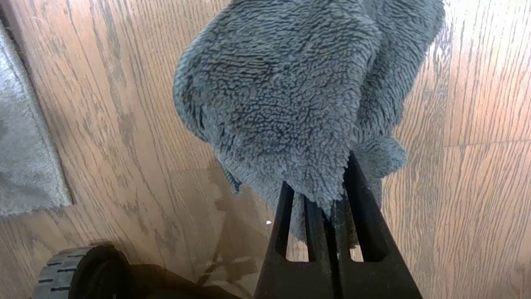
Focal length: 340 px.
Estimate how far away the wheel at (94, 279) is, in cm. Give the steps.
True span ≈ 13.1 cm
Edge pixels: (37, 283), (128, 278)
Span in the image = √((128 - 37)² + (283 - 278)²) = 91 px
Distance = focal length × true span / span in the image = 340 × 13.1 / 91 = 48.9 cm
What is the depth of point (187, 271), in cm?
55.2
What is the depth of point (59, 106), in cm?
45.1
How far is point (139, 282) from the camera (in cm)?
56.3
